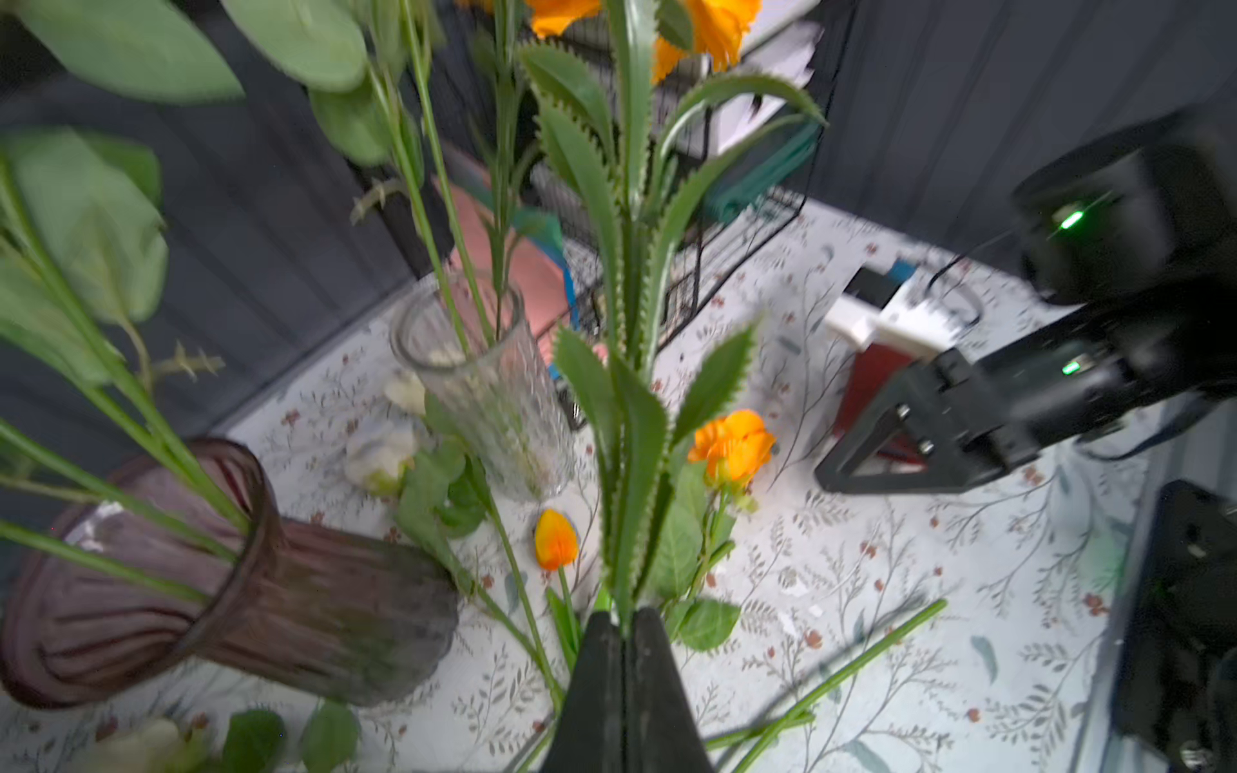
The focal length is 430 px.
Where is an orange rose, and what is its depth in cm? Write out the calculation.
Pixel: (732, 441)
Edge pixels: (706, 472), (762, 420)
Apparent size = √((762 - 706)² + (472 - 420)²) = 76 px
Physical size ≈ 6.2 cm
Distance = focal length × physical size / apparent size = 430 × 6.2 / 76 = 35.1 cm
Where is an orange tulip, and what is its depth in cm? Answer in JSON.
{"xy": [556, 540], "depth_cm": 34.3}
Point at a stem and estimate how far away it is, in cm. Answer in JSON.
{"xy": [165, 589], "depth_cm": 18.9}
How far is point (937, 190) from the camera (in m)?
0.488
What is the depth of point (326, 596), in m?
0.222
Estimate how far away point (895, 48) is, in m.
0.435
